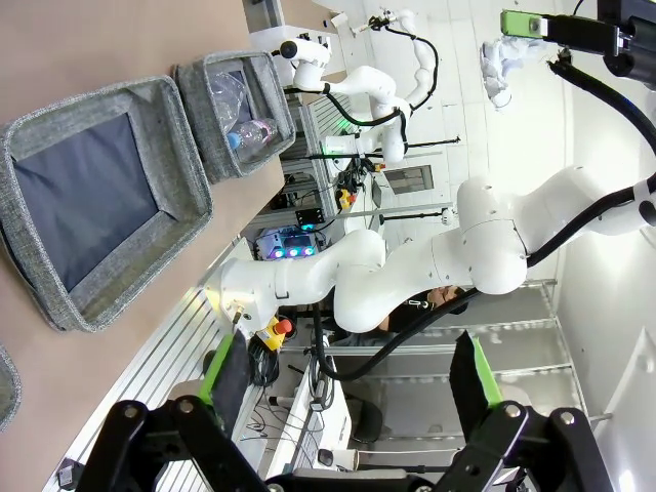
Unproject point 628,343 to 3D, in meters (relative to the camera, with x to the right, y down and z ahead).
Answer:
(2.044, 0.637, 1.933)

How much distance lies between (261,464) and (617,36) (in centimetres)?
110.7

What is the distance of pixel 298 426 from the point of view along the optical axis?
1.018 metres

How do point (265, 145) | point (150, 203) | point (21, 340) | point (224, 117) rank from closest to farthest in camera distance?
point (21, 340), point (150, 203), point (224, 117), point (265, 145)

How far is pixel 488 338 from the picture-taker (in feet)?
10.863

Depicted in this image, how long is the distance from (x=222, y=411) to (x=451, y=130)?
3477 millimetres

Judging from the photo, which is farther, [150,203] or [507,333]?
[507,333]

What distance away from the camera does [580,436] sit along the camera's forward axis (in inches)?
3.02

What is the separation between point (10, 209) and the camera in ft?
0.782

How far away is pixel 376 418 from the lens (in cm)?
271.2

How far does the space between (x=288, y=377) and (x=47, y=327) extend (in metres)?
0.921

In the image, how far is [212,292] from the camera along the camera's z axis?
33.95 inches

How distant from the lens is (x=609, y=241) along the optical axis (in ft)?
7.447

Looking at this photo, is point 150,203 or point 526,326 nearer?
point 150,203

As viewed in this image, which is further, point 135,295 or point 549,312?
point 549,312

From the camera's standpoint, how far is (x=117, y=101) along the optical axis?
0.412m

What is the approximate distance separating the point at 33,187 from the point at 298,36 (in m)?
1.640

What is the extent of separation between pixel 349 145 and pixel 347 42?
167.2cm

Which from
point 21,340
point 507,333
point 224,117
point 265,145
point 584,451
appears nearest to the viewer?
point 584,451

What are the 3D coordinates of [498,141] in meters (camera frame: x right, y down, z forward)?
(1.530, -1.010, 3.105)

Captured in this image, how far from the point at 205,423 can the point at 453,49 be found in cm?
348.8

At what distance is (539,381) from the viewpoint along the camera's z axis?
2789mm

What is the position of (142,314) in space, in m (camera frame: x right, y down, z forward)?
(-0.264, 0.087, 0.470)
